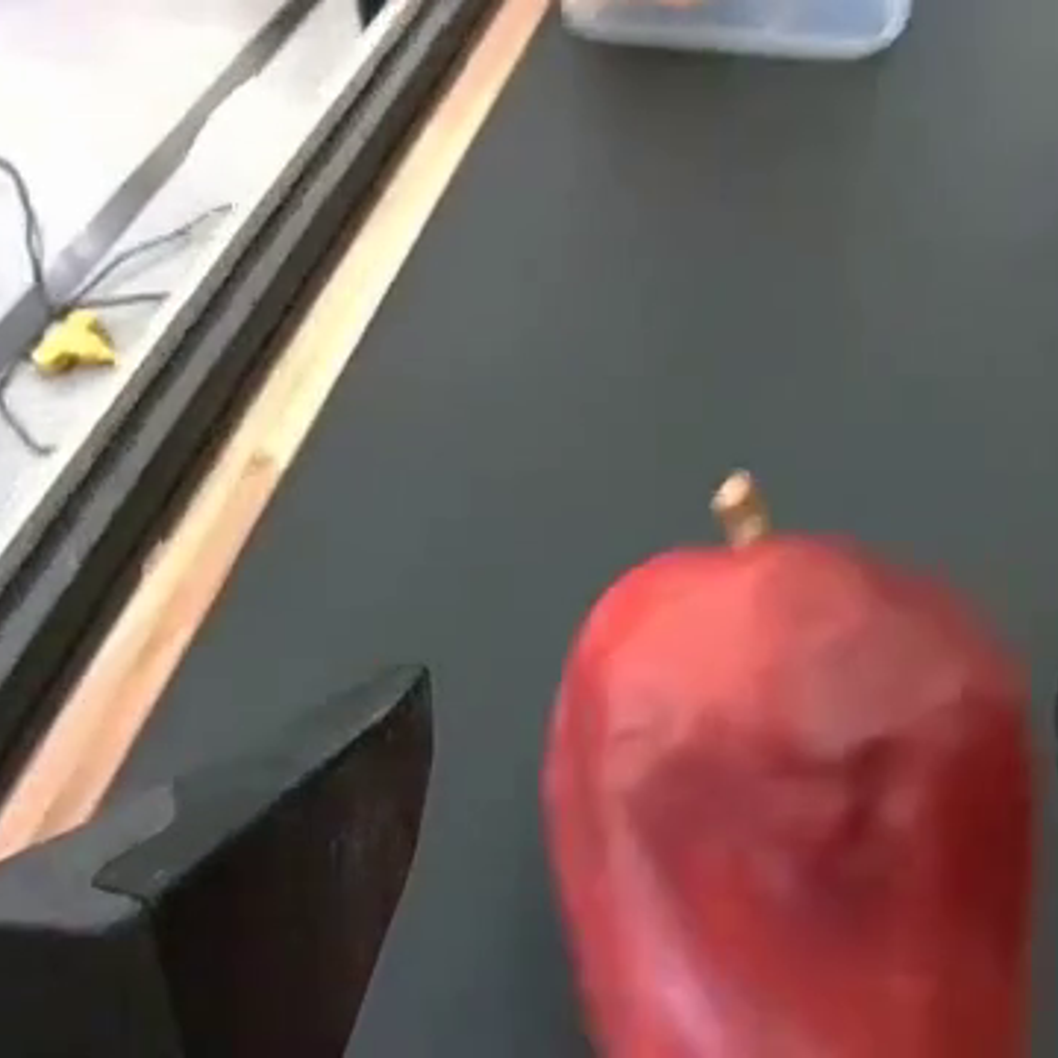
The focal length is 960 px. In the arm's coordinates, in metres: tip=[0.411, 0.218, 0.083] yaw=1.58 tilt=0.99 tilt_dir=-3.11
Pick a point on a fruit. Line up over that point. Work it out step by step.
Fruit: pixel (789, 780)
Where the gripper would land: (750, 717)
Offset right in the picture ≈ 0.004 m
Offset up in the picture ≈ -0.007 m
Picture right, in the arm's axes = (cos(yaw), sin(yaw)) = (cos(1.58), sin(1.58)) = (-0.009, 1.000)
Picture up, in the arm's axes = (-sin(yaw), cos(yaw)) = (-1.000, -0.009)
Move = offset right × picture right + offset up × picture up = 0.004 × (-0.009, 1.000) + (-0.007) × (-1.000, -0.009) = (0.007, 0.004) m
Target = tip + move = (0.411, 0.218) + (0.007, 0.004) = (0.418, 0.222) m
Distance to move = √(0.007² + 0.004²) = 0.008 m
Lined up before moving (within 0.02 m)? 0.008 < 0.02, so yes
